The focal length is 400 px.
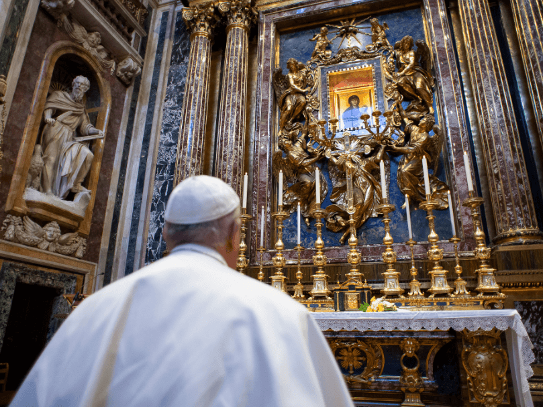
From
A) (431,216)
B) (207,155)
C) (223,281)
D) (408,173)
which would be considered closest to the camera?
(223,281)

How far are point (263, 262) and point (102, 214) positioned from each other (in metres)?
2.93

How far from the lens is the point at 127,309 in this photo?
3.71 feet

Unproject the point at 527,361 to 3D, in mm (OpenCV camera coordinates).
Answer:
(1848, 1145, 2906)

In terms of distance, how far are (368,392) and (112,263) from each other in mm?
5003

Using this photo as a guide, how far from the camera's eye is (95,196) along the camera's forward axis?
6728 millimetres

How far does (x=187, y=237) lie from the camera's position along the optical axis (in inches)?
53.3

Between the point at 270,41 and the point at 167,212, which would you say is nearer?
the point at 167,212

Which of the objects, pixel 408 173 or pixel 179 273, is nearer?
pixel 179 273

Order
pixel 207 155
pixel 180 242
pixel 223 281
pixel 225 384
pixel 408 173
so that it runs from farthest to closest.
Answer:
pixel 207 155 > pixel 408 173 > pixel 180 242 > pixel 223 281 > pixel 225 384

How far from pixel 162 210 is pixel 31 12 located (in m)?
3.47

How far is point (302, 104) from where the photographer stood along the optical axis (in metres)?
7.04

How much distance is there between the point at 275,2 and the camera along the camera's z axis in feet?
26.1

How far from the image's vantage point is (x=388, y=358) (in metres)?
3.43

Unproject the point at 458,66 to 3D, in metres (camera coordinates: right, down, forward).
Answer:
(3.01, -2.20, 6.48)

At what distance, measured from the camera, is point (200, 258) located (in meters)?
1.26

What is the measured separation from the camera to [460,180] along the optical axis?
5666 millimetres

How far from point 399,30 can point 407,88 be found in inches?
56.6

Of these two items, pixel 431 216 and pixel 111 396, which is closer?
pixel 111 396

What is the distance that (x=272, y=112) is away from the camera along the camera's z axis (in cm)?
716

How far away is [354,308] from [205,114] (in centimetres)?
482

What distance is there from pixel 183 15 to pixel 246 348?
823 centimetres

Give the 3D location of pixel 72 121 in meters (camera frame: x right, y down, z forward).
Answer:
(-3.21, -1.33, 6.56)
